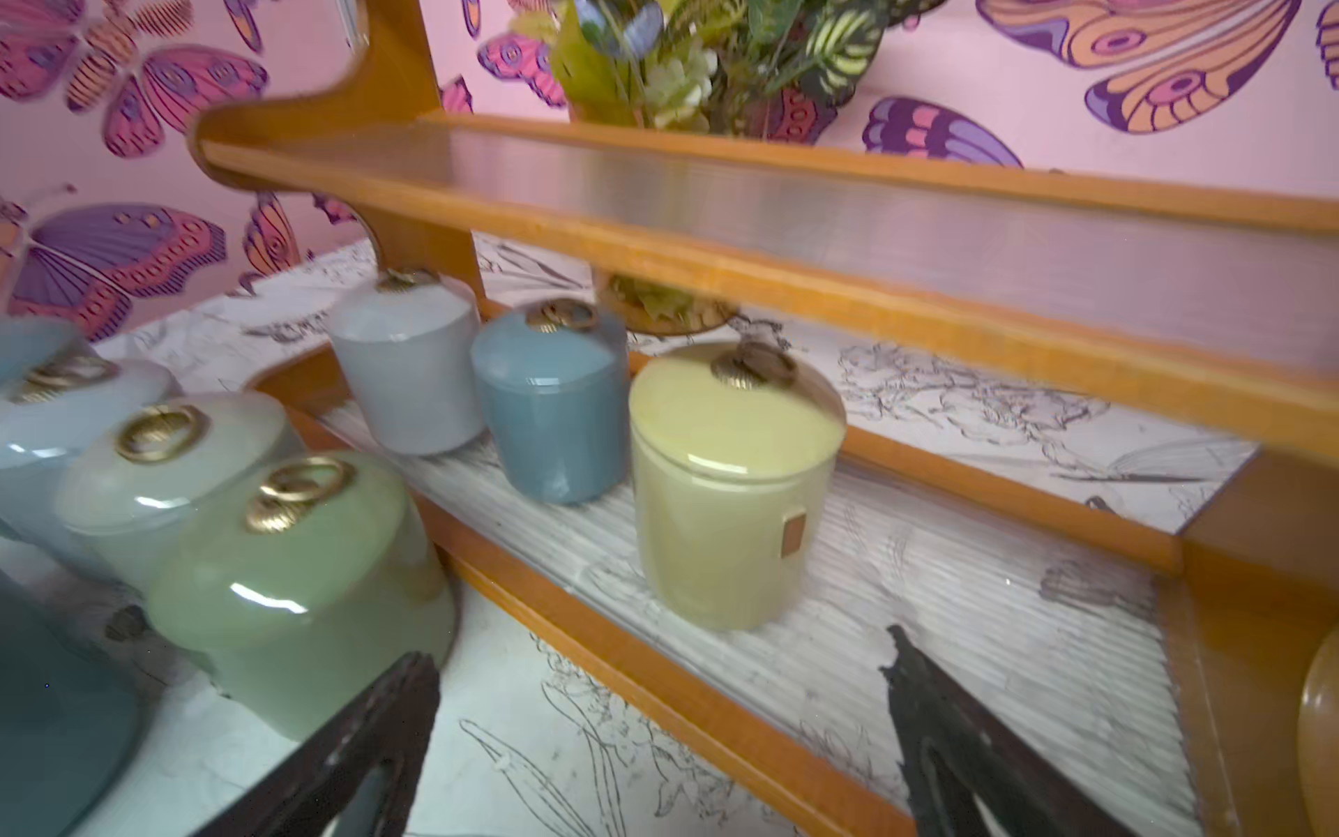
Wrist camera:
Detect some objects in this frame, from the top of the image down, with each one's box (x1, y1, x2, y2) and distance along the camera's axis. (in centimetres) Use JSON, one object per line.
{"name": "potted flower plant", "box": [512, 0, 943, 335], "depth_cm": 37.5}
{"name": "white ceramic jar", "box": [328, 271, 484, 455], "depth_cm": 23.5}
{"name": "light blue ceramic jar", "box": [471, 298, 629, 504], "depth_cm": 21.0}
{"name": "yellow ceramic jar", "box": [630, 342, 846, 630], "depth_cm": 15.5}
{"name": "white ceramic jar", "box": [54, 392, 305, 591], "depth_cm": 16.6}
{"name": "green ceramic jar", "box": [146, 451, 456, 741], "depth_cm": 14.1}

